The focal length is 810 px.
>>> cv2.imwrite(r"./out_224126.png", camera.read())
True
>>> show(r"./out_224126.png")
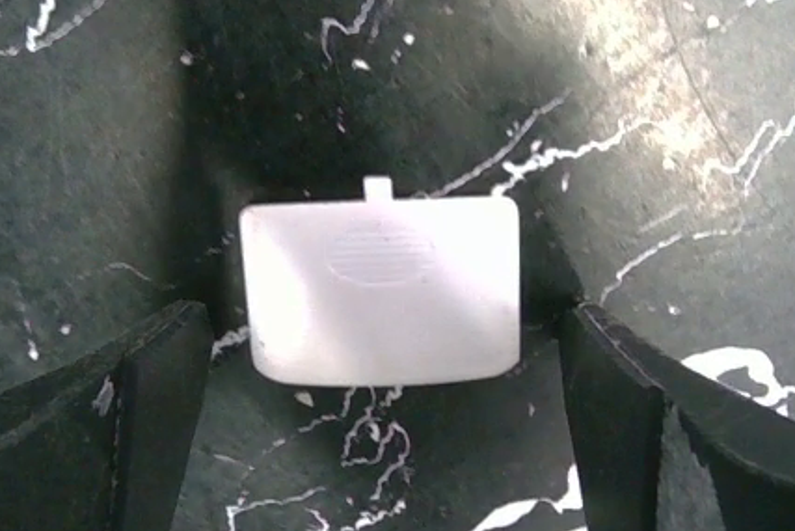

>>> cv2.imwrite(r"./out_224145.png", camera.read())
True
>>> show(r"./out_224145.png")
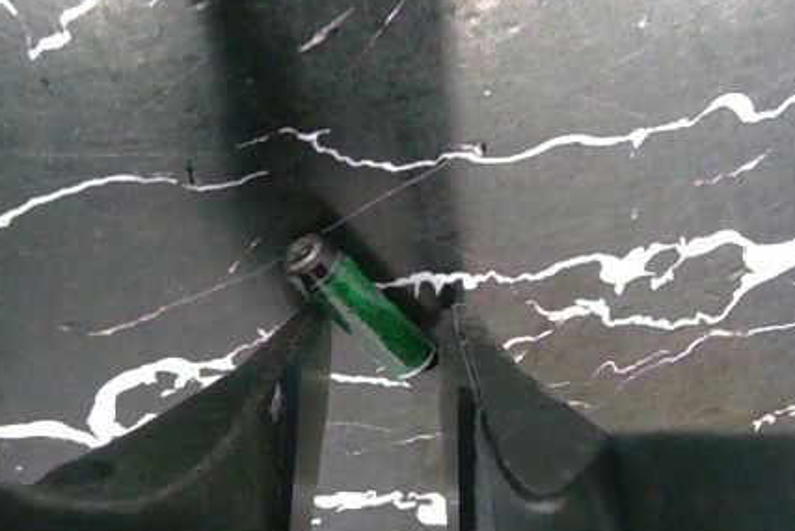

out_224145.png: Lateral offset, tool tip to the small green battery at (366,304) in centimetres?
0.2 cm left
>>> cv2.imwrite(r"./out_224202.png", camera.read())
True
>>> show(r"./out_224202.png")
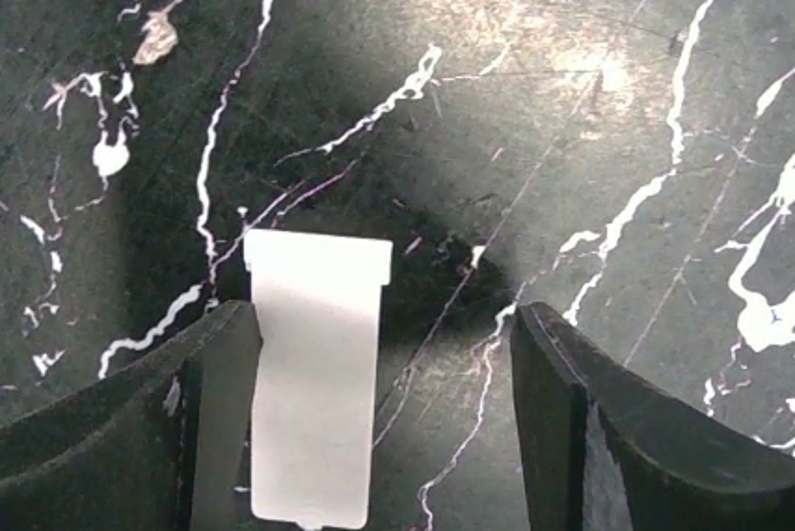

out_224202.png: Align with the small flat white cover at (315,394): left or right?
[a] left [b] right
[a] left
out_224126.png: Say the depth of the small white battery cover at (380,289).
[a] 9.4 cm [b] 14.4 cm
[b] 14.4 cm
